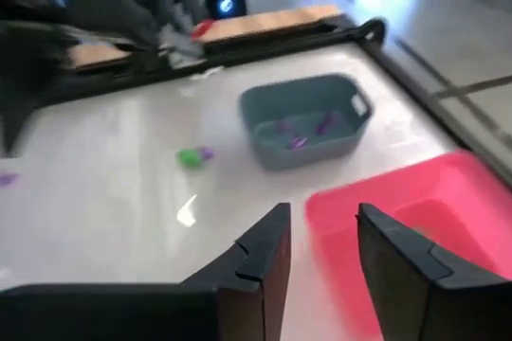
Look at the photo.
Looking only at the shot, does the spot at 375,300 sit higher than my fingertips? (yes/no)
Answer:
no
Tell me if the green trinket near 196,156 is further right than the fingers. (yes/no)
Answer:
no
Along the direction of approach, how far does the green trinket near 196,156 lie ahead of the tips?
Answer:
approx. 27.9 centimeters
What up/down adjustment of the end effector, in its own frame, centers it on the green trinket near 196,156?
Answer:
down 7.0 centimeters
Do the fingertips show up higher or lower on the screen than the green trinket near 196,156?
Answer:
lower
